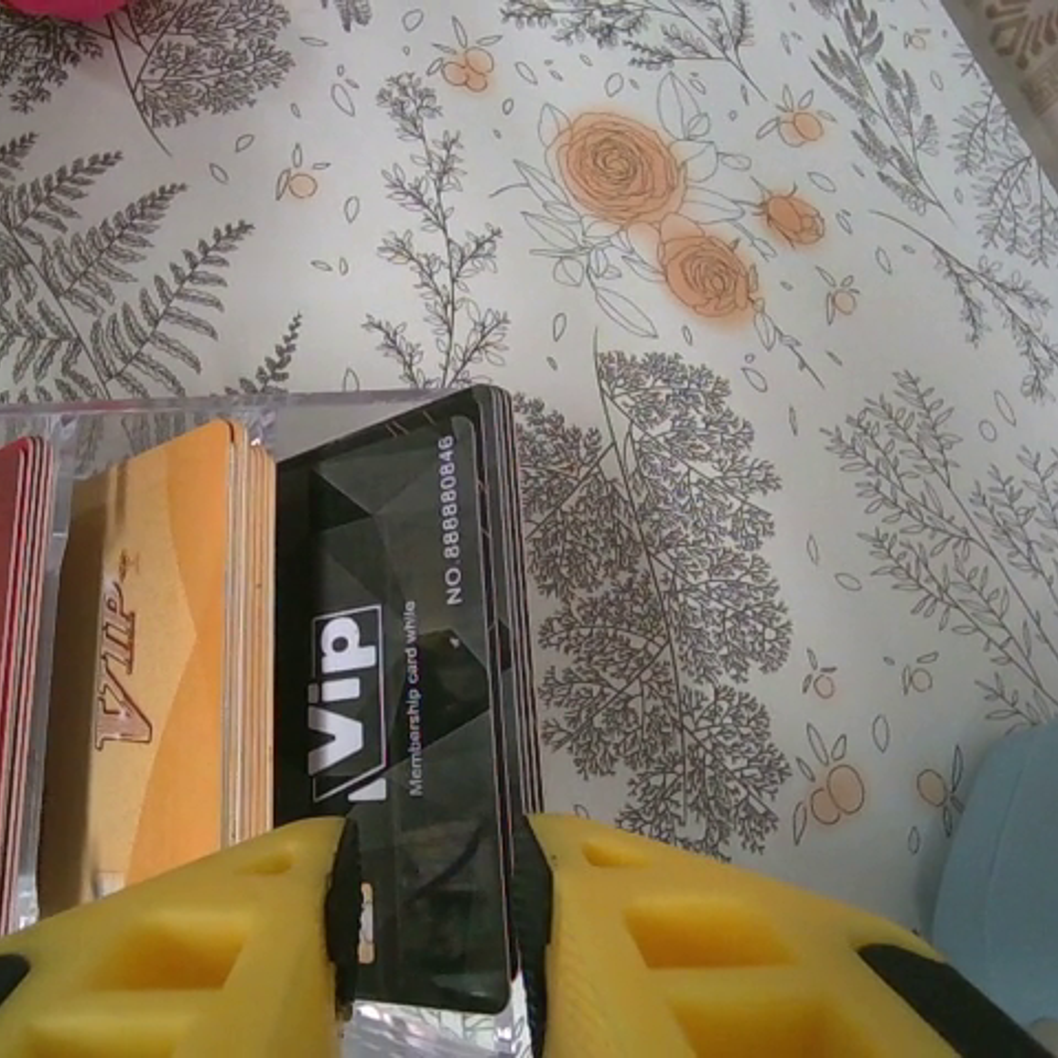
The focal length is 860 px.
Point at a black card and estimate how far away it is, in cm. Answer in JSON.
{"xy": [386, 607], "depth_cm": 13.7}
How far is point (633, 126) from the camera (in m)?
0.26
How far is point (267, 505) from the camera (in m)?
0.14
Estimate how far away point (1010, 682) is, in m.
0.23
